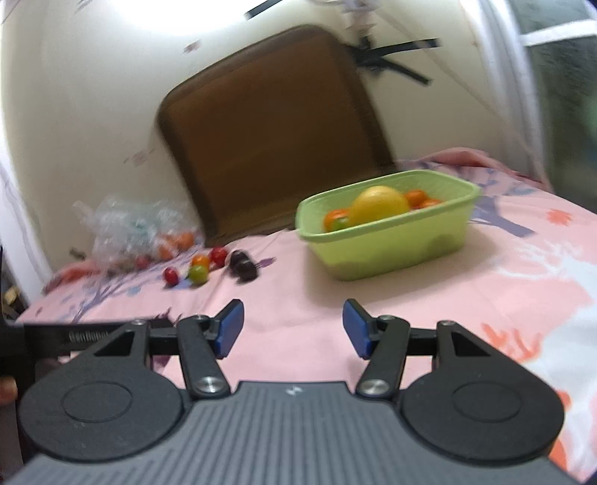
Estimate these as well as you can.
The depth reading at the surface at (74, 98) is 48.1cm.
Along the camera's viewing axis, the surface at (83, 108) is 49.2cm out.
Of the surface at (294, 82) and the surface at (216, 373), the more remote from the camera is the surface at (294, 82).
